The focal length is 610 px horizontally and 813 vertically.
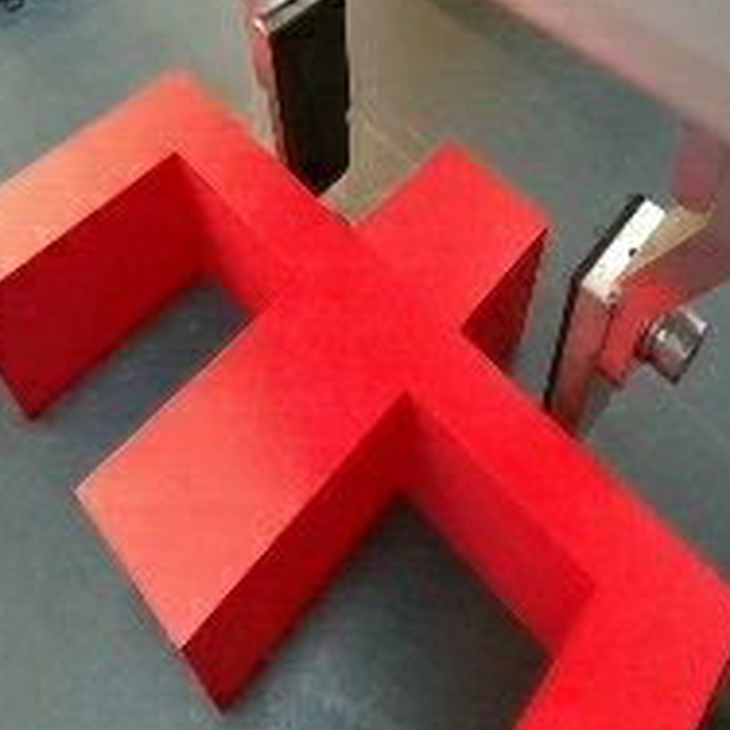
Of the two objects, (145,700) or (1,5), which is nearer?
(145,700)

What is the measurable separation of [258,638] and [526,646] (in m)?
0.053

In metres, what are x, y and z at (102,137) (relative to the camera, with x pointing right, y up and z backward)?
(-0.061, 0.040, -0.148)

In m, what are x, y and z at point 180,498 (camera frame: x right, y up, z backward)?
(-0.031, -0.017, -0.104)

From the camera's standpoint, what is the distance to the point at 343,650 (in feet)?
0.394

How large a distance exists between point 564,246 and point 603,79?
6.7 cm

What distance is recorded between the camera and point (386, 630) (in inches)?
4.80

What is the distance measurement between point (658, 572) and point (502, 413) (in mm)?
33

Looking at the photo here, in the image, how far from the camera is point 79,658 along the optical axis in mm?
120

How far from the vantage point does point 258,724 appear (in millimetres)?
114

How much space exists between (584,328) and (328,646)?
0.068 metres

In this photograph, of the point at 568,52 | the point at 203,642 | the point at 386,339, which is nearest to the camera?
the point at 203,642

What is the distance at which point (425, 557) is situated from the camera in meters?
0.129

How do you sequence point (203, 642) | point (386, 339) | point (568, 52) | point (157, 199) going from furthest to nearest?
point (568, 52)
point (157, 199)
point (386, 339)
point (203, 642)

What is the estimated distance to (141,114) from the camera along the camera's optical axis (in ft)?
0.495

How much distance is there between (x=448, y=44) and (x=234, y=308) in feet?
0.371

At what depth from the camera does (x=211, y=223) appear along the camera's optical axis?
149 millimetres

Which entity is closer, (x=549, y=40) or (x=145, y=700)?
(x=145, y=700)

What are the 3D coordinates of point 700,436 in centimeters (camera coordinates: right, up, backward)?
(8.2, -1.3, -14.3)

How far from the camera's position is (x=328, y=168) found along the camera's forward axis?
170 millimetres

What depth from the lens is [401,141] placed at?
193 millimetres

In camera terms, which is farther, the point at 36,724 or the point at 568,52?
the point at 568,52

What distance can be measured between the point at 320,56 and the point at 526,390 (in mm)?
79
